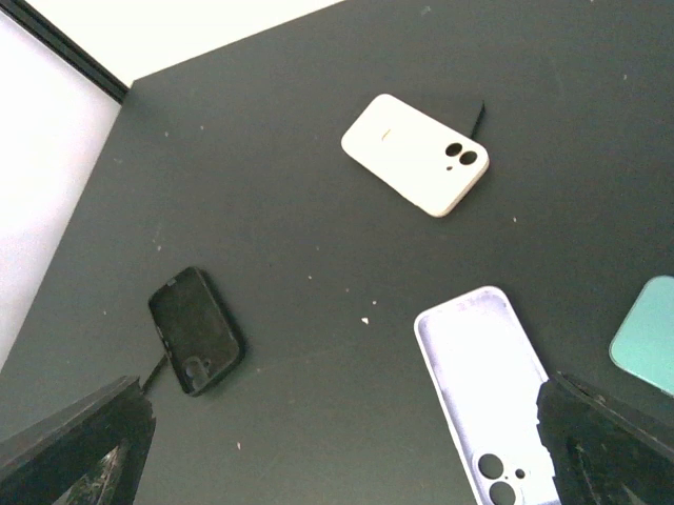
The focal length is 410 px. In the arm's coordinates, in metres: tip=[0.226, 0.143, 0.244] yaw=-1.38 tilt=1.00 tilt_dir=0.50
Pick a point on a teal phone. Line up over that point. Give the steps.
Teal phone: pixel (642, 346)
Spot straight below the gripper: (492, 443)
Gap right in the picture ≈ 0.102 m
Gap up in the picture ≈ 0.056 m
Picture right, in the arm's axes = (cos(yaw), sin(yaw)) = (cos(-1.38), sin(-1.38)) = (0.190, -0.982)
Picture up, in the arm's axes = (-sin(yaw), cos(yaw)) = (0.982, 0.190)
Move = gap right × picture right + gap up × picture up = 0.102 × (0.190, -0.982) + 0.056 × (0.982, 0.190) = (0.074, -0.090) m
Goal = tip + move = (0.226, 0.143) + (0.074, -0.090) = (0.300, 0.053) m
Length of the move = √(0.074² + (-0.090)²) = 0.117 m
Lined up before the move (within 0.02 m)? 0.117 ≥ 0.02, so no
